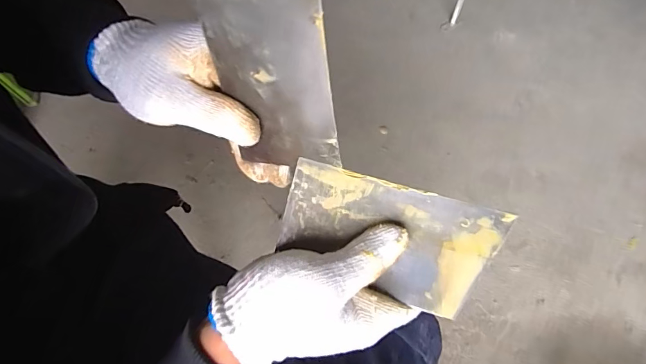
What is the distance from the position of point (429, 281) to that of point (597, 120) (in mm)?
1307

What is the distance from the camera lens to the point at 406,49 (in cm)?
146.8

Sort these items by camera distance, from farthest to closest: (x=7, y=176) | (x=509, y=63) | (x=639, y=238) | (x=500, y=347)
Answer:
(x=509, y=63) → (x=639, y=238) → (x=500, y=347) → (x=7, y=176)

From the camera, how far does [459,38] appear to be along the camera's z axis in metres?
1.473

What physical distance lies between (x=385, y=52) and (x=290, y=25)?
1.277m

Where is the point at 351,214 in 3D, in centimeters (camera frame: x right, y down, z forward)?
(1.8, 2.1, 26.0)

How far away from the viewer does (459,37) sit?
1480 millimetres

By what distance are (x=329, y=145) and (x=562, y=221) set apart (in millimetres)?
1103

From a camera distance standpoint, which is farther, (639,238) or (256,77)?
(639,238)

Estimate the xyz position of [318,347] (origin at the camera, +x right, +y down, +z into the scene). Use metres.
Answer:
(-0.003, 0.102, 0.248)

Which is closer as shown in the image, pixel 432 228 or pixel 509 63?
pixel 432 228

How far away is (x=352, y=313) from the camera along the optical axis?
23.6 centimetres

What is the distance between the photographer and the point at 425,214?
0.838 ft

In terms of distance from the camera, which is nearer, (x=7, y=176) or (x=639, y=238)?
(x=7, y=176)

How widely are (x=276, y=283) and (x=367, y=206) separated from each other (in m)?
0.077

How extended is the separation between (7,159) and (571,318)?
115.8 cm

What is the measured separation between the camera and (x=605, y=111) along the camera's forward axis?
1264 millimetres

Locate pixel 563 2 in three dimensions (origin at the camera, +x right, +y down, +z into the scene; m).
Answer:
(1.013, -0.757, 1.603)

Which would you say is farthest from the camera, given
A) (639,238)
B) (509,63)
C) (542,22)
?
(542,22)

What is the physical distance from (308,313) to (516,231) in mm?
1033

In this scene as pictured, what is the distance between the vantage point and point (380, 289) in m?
0.254

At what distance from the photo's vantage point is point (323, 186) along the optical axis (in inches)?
10.24

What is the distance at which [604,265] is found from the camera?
3.457 ft
